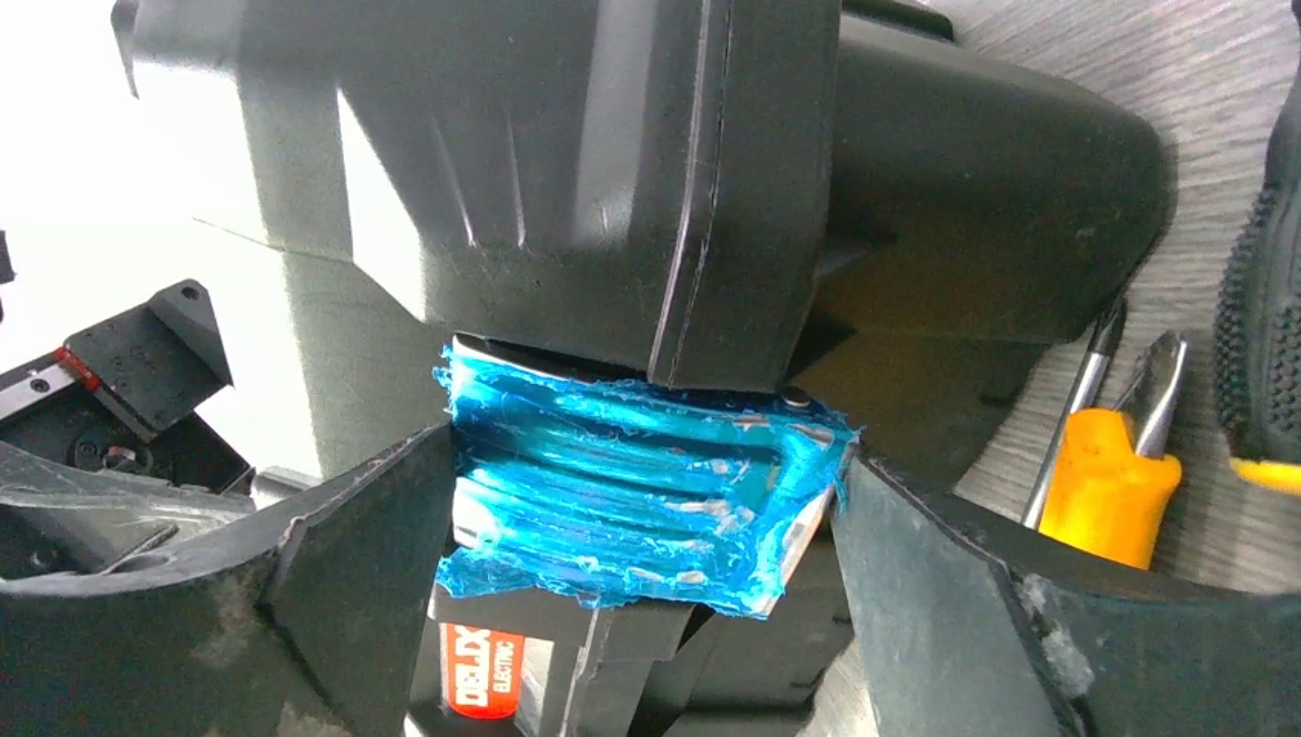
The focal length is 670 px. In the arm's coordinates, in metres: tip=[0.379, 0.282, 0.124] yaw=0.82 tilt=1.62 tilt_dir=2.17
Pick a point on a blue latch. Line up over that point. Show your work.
Blue latch: pixel (614, 522)
Going straight down, the gripper lands at: (1031, 508)
Gap right in the image ≈ -0.011 m
Gap up in the image ≈ -0.014 m
Image right, in the arm's axes = (cos(yaw), sin(yaw)) = (cos(0.82), sin(0.82)) = (0.682, 0.731)
Image up, in the arm's axes = (-sin(yaw), cos(yaw)) = (-0.731, 0.682)
Move = gap right × image right + gap up × image up = -0.011 × (0.682, 0.731) + (-0.014) × (-0.731, 0.682) = (0.003, -0.018) m
New position = tip + move = (0.379, 0.282) + (0.003, -0.018) = (0.382, 0.264) m
Length of the move = √(0.003² + (-0.018)²) = 0.018 m
Lined up before moving (within 0.02 m)? 0.018 < 0.02, so yes
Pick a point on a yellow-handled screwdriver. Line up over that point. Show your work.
Yellow-handled screwdriver: pixel (1097, 499)
Going straight down, the gripper lands at: (1031, 508)
Gap right in the image ≈ 0.026 m
Gap up in the image ≈ -0.022 m
Image right, in the arm's axes = (cos(yaw), sin(yaw)) = (cos(0.82), sin(0.82)) = (0.682, 0.731)
Image up, in the arm's axes = (-sin(yaw), cos(yaw)) = (-0.731, 0.682)
Move = gap right × image right + gap up × image up = 0.026 × (0.682, 0.731) + (-0.022) × (-0.731, 0.682) = (0.034, 0.004) m
New position = tip + move = (0.379, 0.282) + (0.034, 0.004) = (0.413, 0.286) m
Length of the move = √(0.034² + 0.004²) = 0.034 m
Lined up before moving (within 0.02 m)? 0.034 ≥ 0.02, so no
